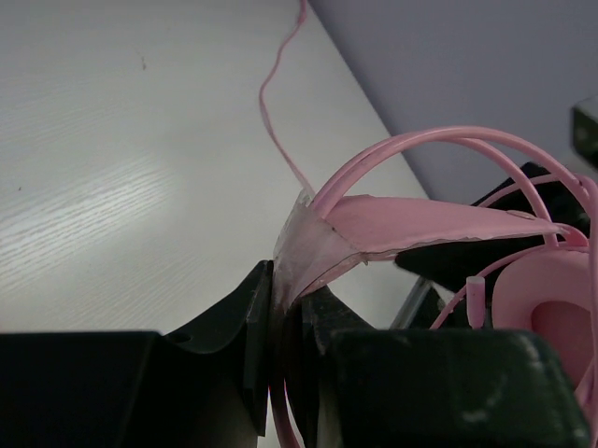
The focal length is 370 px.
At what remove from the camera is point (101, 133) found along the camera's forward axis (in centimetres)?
38.8

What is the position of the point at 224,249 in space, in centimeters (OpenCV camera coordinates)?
(-9.3, 2.5, 44.2)

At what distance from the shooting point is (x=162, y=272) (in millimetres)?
384

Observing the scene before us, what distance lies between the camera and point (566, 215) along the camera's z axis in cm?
23.1

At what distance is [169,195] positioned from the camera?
417mm

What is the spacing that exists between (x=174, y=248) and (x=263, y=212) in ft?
0.453

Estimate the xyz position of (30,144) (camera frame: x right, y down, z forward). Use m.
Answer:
(-0.256, -0.080, 0.341)

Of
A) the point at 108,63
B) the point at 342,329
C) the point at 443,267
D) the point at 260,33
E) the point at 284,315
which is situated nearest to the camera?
the point at 342,329

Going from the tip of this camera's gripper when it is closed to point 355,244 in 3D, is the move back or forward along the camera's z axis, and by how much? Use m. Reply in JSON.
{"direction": "back", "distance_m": 0.030}

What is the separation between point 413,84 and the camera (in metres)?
0.745

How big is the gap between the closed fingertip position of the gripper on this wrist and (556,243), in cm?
14.2

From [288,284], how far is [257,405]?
0.035 meters

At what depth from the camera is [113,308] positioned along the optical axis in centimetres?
34.3

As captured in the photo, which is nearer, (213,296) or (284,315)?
(284,315)

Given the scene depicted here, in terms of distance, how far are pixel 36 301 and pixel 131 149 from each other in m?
0.182

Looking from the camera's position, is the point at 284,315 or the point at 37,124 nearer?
the point at 284,315

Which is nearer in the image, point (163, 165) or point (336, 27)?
point (163, 165)

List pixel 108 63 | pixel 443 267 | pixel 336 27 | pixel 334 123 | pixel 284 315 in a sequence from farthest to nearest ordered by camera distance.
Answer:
pixel 336 27 > pixel 334 123 > pixel 108 63 > pixel 443 267 > pixel 284 315

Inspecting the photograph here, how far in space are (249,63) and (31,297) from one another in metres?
0.443

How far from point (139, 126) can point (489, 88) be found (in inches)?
24.08

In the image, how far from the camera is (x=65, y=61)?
387mm

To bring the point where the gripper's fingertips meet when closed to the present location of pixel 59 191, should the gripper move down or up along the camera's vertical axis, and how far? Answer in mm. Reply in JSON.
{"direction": "up", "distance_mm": 52}

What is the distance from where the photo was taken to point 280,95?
1.972 feet

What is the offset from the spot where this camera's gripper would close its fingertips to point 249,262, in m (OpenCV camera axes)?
(-0.059, 0.026, 0.310)

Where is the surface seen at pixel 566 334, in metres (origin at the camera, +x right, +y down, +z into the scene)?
(0.136, 0.054, 0.185)

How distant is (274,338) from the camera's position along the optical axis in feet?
0.358

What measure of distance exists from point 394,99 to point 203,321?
79.0 cm
